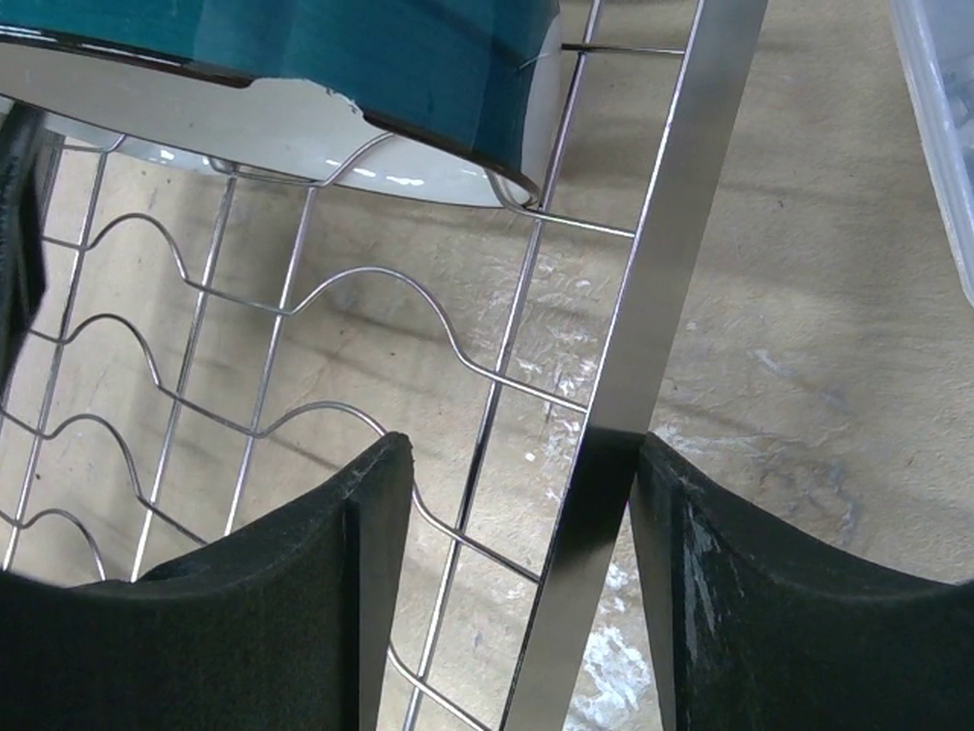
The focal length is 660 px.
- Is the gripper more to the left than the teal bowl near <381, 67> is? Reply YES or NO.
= NO.
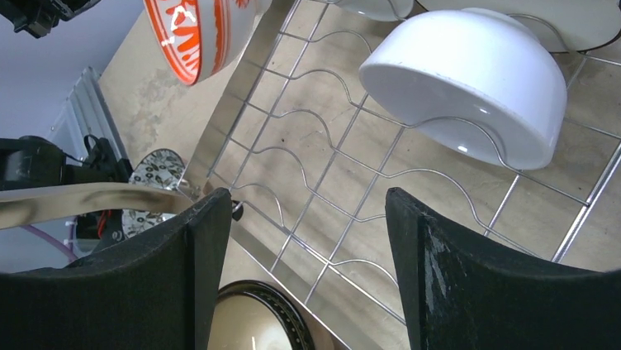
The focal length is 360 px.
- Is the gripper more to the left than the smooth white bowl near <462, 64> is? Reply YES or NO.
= YES.
